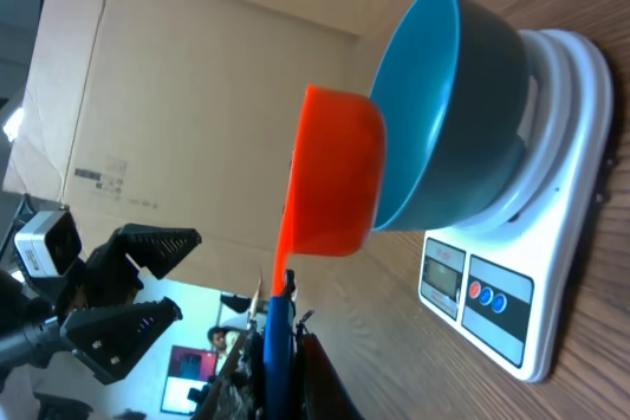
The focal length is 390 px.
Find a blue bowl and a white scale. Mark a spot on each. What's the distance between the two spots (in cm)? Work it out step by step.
Blue bowl: at (468, 147), depth ≈ 20.3 cm
White scale: at (498, 259), depth ≈ 25.5 cm
Difference in the image plane ≈ 7.9 cm
Depth difference = 25.5 - 20.3 = 5.2 cm
Distance = sqrt(difference in the image plane^2 + depth difference^2) = sqrt(7.9^2 + 5.2^2) = 9.5 cm
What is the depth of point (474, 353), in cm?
29.2
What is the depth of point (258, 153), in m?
1.077
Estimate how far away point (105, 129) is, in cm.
103.6
